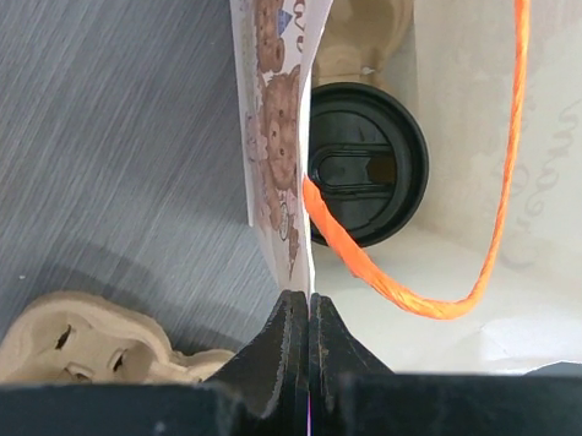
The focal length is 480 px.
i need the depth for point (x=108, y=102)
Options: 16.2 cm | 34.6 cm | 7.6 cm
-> 34.6 cm
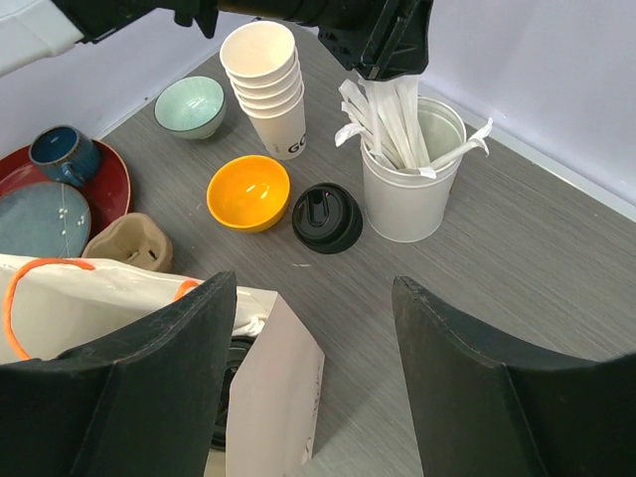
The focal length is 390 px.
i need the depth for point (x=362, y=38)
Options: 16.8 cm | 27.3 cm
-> 27.3 cm
